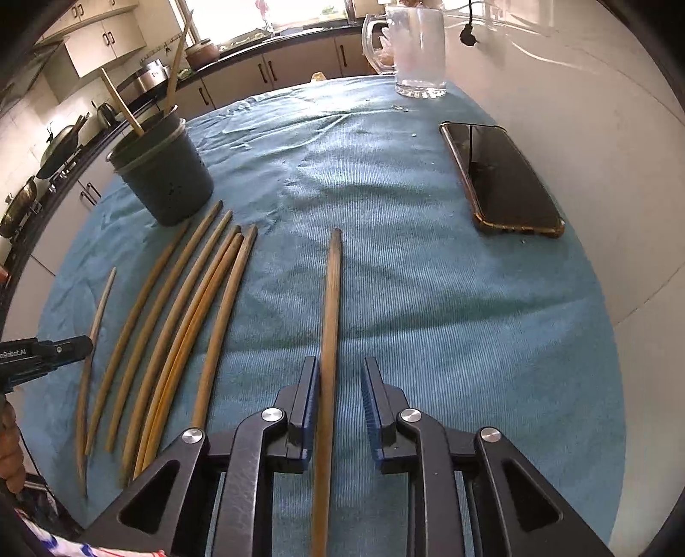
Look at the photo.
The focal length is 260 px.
Which one is more distant from the lens: the surface at (323, 197) or the surface at (259, 368)?
=> surface at (323, 197)
Which one is more distant from the lens: the surface at (241, 433) or the surface at (437, 97)?
=> surface at (437, 97)
Which one is more distant from the lens: the surface at (419, 78) or the surface at (155, 400)?
=> surface at (419, 78)
Can you tell how far the surface at (210, 94) is from the camera in metres?
=> 1.011
How much is the distance from the surface at (241, 433) to the surface at (323, 197) in metres?
=> 0.175
